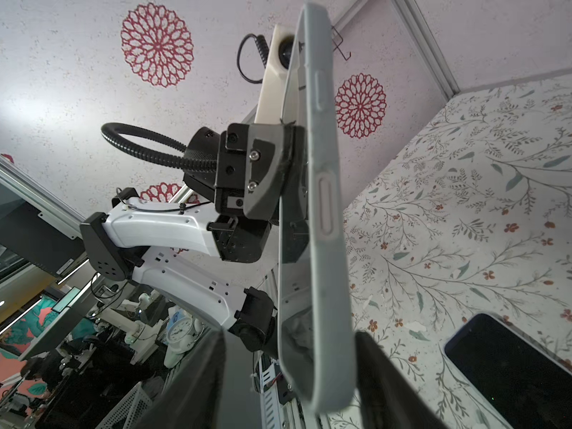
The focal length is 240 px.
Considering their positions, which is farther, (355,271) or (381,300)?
(355,271)

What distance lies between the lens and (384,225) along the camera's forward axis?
0.551 metres

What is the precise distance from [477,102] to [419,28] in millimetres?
257

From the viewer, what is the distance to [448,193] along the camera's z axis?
47.3cm

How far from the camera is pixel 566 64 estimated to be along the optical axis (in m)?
0.469

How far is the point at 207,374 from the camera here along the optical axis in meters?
0.079

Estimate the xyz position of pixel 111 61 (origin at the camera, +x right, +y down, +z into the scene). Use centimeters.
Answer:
(-42.4, -34.7, 58.2)

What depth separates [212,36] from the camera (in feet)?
1.974

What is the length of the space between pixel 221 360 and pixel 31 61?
82.6 centimetres

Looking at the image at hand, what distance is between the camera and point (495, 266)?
328 millimetres

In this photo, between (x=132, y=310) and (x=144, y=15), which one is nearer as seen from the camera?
(x=144, y=15)

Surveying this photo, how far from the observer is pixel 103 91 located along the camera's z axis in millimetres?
596

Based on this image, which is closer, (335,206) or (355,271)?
(335,206)

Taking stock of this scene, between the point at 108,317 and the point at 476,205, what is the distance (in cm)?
146.9

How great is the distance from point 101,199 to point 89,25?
39.2 centimetres

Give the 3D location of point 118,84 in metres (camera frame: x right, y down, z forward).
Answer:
(-0.417, -0.302, 0.598)

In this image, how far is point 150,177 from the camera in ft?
2.213

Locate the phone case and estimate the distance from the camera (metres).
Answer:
(324, 241), 0.065 metres
